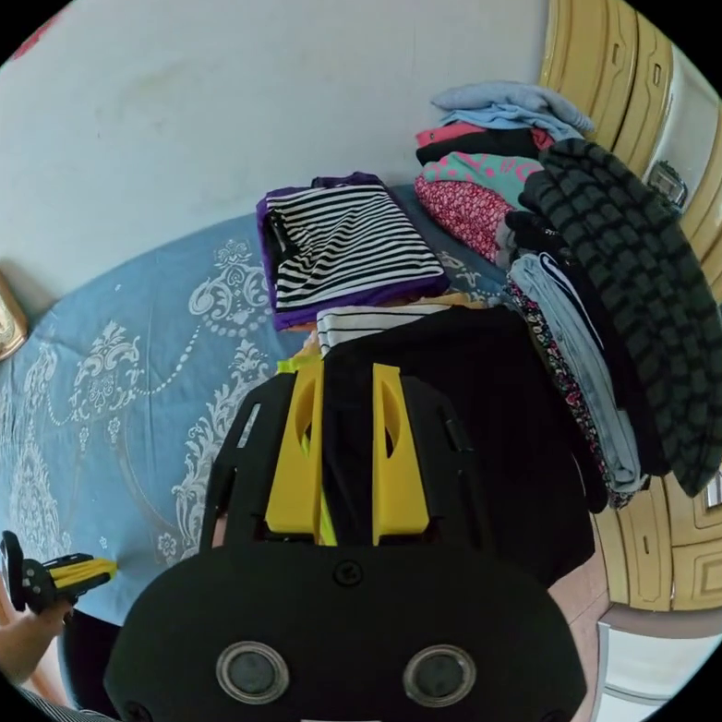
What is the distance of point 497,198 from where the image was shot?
20.87 inches

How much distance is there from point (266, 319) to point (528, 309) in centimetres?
51.7

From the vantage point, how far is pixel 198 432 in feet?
1.380

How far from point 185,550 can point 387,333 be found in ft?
1.614

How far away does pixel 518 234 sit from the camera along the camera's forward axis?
0.383 metres

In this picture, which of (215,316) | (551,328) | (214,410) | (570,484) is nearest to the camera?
(570,484)

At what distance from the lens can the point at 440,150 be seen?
659 mm

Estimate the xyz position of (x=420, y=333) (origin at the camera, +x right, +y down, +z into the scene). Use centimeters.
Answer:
(7.3, -3.4, 31.4)

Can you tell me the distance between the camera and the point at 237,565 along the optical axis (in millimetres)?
41

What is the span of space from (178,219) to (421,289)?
838 millimetres

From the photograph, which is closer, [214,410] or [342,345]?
[342,345]

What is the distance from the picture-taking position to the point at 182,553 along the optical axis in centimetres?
30.6

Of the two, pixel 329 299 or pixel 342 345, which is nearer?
pixel 342 345

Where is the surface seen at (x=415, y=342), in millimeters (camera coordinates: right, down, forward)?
(65, -23, 311)

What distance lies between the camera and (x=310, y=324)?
511mm

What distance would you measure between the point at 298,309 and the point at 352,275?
11.7 cm

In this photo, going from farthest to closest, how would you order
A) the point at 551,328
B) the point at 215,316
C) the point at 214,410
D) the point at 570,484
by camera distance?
the point at 215,316 → the point at 214,410 → the point at 551,328 → the point at 570,484

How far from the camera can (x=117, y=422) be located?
0.417 metres

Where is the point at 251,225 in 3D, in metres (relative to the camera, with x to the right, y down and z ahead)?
(-0.346, -0.440, 0.731)

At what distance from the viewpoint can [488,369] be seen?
322mm

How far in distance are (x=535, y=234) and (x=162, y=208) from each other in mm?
1017

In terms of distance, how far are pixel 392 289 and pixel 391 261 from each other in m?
0.064
